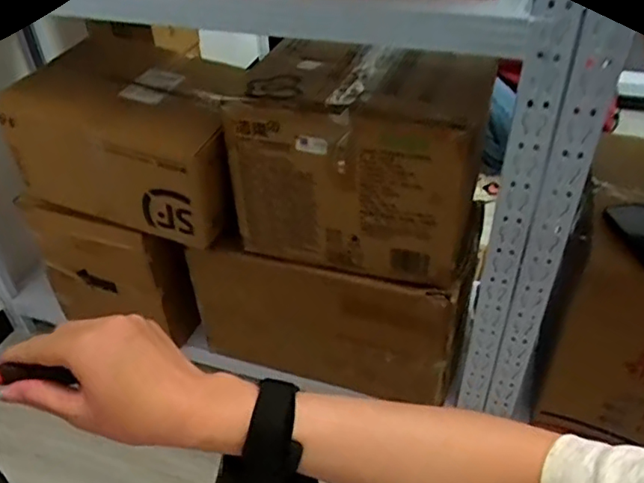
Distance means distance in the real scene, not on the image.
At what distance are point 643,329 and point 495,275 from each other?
0.23 metres

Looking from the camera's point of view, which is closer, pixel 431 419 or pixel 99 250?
pixel 431 419

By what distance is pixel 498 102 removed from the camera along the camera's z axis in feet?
5.60

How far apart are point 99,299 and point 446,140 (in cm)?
83.8

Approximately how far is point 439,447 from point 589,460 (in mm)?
84

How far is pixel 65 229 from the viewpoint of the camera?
116.1cm

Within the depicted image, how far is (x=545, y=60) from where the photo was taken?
684mm

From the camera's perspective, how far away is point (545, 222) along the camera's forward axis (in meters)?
0.82

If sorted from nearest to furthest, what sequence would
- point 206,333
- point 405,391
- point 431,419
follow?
point 431,419
point 405,391
point 206,333

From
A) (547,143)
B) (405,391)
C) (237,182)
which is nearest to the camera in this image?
(547,143)

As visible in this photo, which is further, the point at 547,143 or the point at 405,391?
the point at 405,391

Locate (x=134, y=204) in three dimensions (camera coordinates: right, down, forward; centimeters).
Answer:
(-33.3, -6.6, 103.9)

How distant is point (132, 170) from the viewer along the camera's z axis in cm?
96.5

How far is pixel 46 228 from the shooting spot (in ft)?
3.88

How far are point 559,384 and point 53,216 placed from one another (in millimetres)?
1004

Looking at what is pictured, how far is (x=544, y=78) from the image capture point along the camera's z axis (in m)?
0.70

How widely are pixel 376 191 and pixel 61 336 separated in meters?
0.59

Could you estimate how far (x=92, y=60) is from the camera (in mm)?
1074

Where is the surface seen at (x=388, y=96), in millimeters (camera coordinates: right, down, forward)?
(97, -210, 851)

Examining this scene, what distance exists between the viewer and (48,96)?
38.74 inches

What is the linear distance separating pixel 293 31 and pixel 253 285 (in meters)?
0.75

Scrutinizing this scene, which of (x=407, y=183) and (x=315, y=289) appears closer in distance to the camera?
(x=407, y=183)

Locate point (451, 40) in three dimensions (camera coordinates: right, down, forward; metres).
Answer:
(0.223, -0.346, 1.009)
